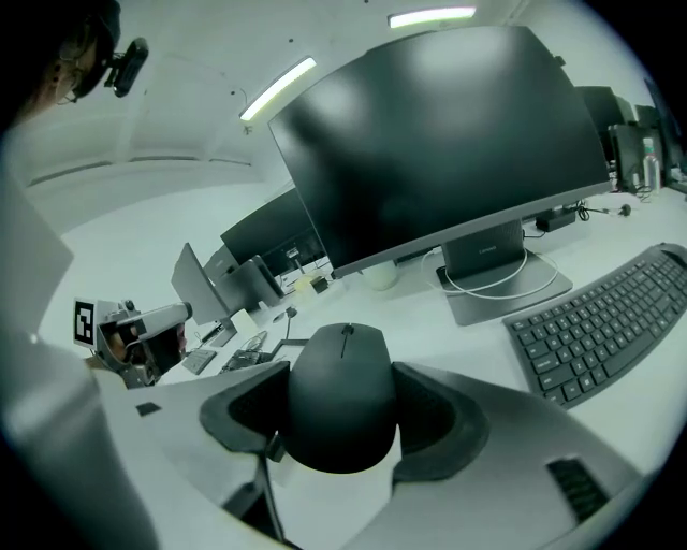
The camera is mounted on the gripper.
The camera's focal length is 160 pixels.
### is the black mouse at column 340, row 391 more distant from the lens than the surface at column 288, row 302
no

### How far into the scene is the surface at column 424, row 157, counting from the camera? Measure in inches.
around 6.5 inches

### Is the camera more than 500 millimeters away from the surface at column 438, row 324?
no

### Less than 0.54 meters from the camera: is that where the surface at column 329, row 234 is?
yes

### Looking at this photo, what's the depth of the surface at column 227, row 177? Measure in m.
around 2.261 meters

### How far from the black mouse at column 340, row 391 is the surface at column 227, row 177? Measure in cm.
around 354.9 centimeters

